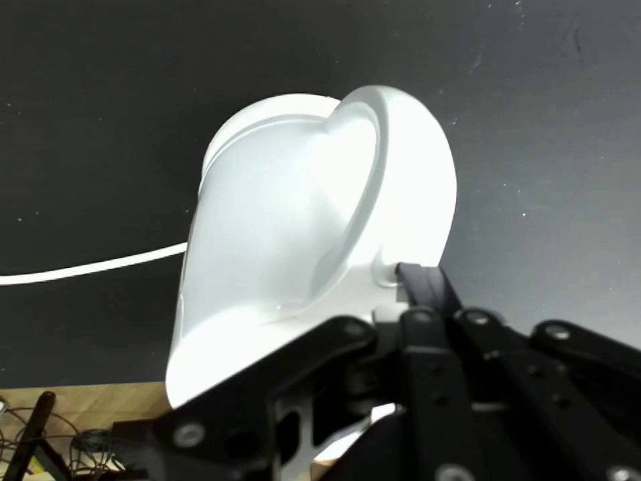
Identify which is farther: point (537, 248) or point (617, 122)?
point (537, 248)

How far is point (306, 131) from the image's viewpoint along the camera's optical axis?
0.909ft

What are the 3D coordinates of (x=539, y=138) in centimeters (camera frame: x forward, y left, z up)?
(34.4, -15.5, 7.2)

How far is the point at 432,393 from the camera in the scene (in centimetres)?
9.0

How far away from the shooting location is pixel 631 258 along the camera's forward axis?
16.79 inches

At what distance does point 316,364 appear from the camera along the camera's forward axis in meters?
0.11

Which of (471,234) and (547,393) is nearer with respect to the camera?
(547,393)

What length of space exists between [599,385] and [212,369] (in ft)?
0.46

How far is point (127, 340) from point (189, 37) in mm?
293

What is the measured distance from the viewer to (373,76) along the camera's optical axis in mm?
309

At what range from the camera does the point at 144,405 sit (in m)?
1.85

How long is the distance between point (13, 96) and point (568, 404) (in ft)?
1.12

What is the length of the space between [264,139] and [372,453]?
8.80 inches

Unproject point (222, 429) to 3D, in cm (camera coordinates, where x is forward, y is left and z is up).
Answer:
(8.7, 1.7, -3.4)

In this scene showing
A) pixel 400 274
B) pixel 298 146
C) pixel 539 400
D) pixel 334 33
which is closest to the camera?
pixel 539 400

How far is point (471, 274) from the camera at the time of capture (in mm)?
430

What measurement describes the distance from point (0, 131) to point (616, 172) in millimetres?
433

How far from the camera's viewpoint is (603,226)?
40.1 centimetres

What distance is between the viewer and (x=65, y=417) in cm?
187.2

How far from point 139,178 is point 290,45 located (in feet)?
0.47

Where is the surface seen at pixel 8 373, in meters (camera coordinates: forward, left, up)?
(0.483, 0.303, -0.129)

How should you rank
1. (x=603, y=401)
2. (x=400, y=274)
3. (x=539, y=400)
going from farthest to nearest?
1. (x=400, y=274)
2. (x=603, y=401)
3. (x=539, y=400)

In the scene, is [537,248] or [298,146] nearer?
[298,146]
